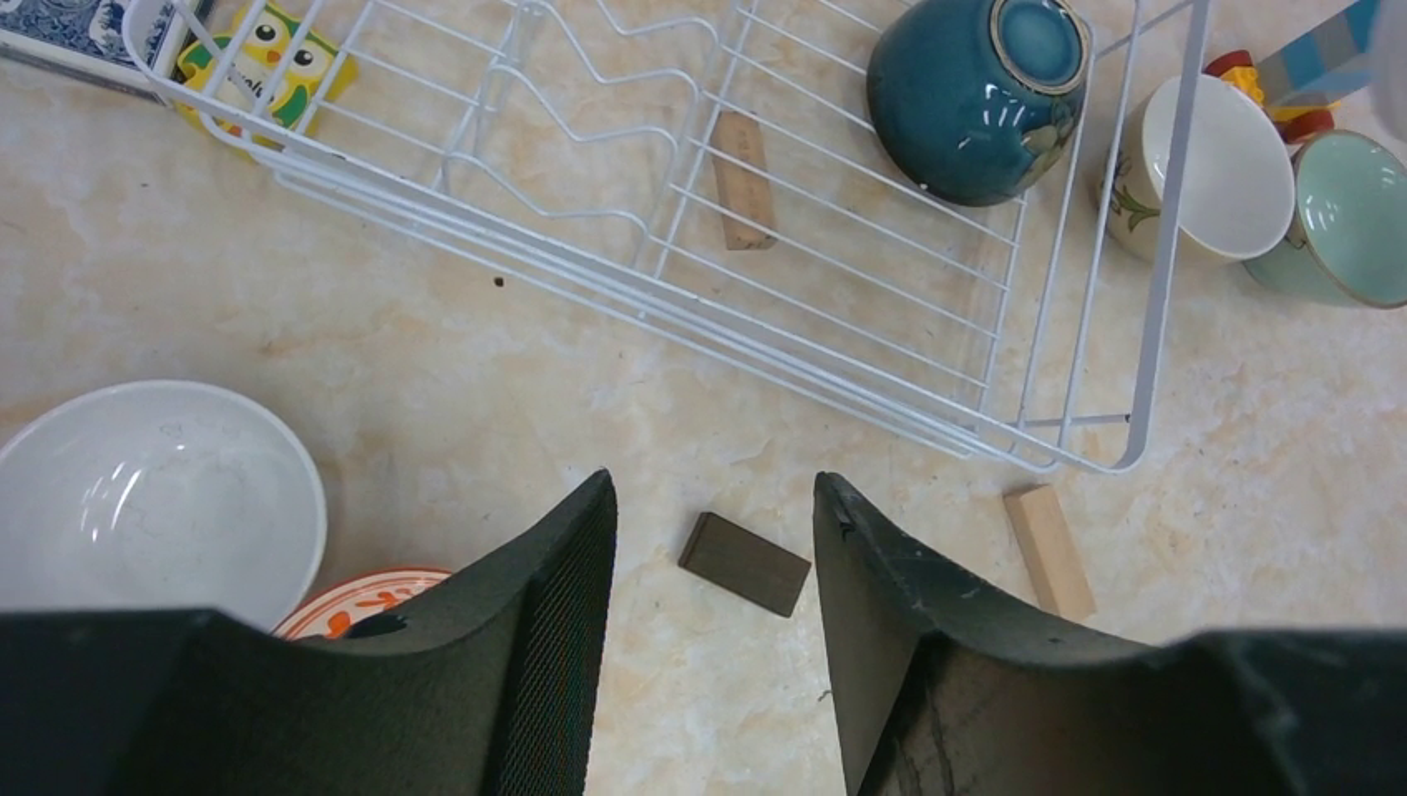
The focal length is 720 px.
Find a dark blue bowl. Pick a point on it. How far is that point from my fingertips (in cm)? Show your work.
Where the fingertips would meet: at (715, 491), depth ~ 14.9 cm
Dark blue bowl: at (979, 62), depth ~ 35.0 cm
Forward = object depth - fingertip depth = 35.0 - 14.9 = 20.1 cm
Right of the fingertips ~ 13.0 cm
Down from the fingertips ~ -18.5 cm
Straight-line distance = sqrt(forward**2 + right**2 + down**2) = sqrt(20.1**2 + 13.0**2 + (-18.5)**2) = 30.3 cm
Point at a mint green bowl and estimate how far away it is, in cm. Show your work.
Position in the image: (1351, 282)
Opposite edges: (1326, 133), (1326, 302)
Size in pixels = 302 - 133 = 169 px
Real size ~ 11.3 cm
Depth = focal length * real size / size in pixels = 720 * 11.3 / 169 = 48.1 cm
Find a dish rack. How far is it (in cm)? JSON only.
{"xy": [510, 141], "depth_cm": 36.9}
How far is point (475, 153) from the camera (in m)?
0.363
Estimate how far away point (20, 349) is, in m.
0.294
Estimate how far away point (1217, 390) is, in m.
0.473
